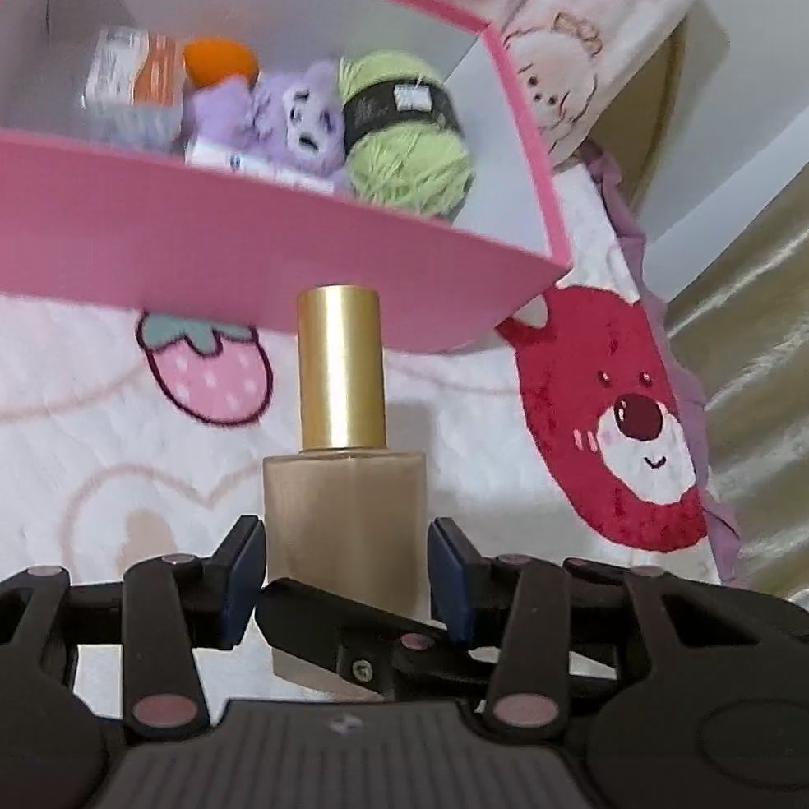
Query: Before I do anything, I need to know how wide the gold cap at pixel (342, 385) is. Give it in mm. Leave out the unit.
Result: 23
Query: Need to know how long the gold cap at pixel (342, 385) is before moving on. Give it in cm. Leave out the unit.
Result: 4.5
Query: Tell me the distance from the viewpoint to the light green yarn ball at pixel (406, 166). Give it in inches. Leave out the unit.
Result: 12.8
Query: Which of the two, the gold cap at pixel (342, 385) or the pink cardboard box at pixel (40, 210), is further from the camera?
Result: pink cardboard box
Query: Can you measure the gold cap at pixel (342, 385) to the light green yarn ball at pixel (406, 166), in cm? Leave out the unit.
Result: 20.3
